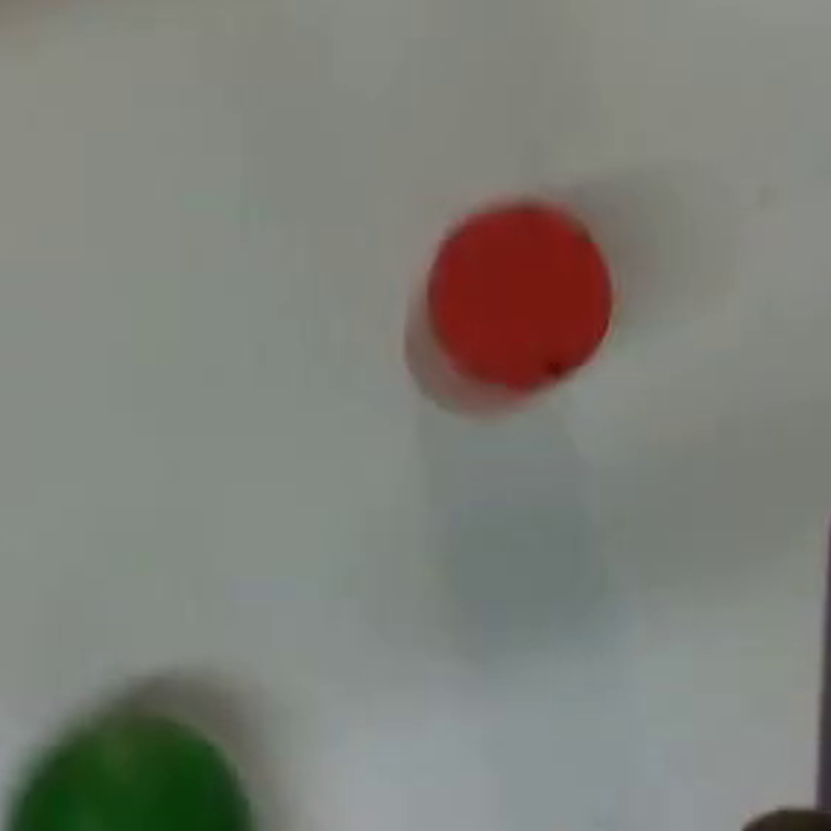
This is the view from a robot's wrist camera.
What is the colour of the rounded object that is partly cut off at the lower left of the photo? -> Green
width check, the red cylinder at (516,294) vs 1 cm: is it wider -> Yes.
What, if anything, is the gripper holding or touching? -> The gripper does not appear to be holding or touching anything in view.
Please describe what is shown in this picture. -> The picture shows a red object with a round, flat top on a pale, slightly reflective surface, with a blurry green rounded object partly visible at the lower left.
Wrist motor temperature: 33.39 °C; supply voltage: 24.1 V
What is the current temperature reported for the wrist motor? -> The wrist motor temperature is 33.39 °C.
